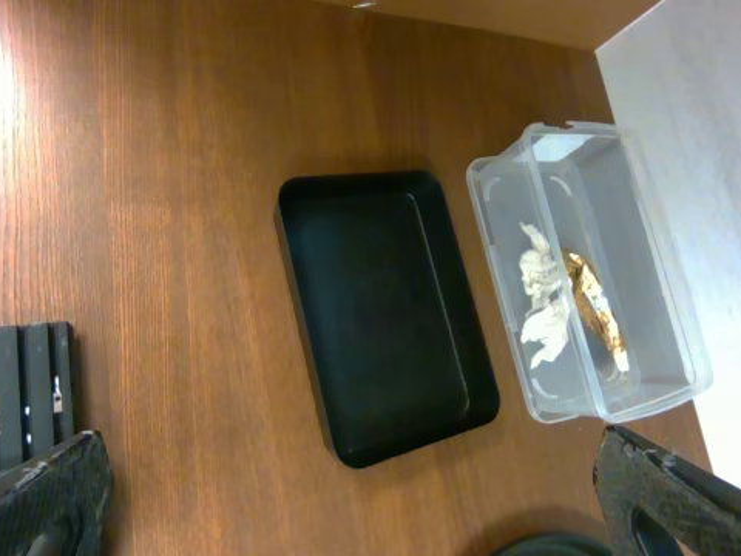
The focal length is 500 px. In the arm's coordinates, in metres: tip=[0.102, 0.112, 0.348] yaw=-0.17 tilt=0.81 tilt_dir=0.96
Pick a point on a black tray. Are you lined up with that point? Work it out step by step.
Black tray: pixel (392, 337)
Where the gripper would land, going straight down: (179, 418)
Gap right in the picture ≈ 0.200 m
Gap up in the picture ≈ 0.081 m
Picture right, in the arm's axes = (cos(yaw), sin(yaw)) = (cos(-0.17), sin(-0.17)) = (0.986, -0.169)
Picture up, in the arm's axes = (-sin(yaw), cos(yaw)) = (0.169, 0.986)
Move = gap right × picture right + gap up × picture up = 0.200 × (0.986, -0.169) + 0.081 × (0.169, 0.986) = (0.211, 0.046) m
Goal = tip + move = (0.102, 0.112) + (0.211, 0.046) = (0.313, 0.158) m
Distance to move = √(0.211² + 0.046²) = 0.216 m
Lined up (within 0.02 m)? 0.216 ≥ 0.02, so no
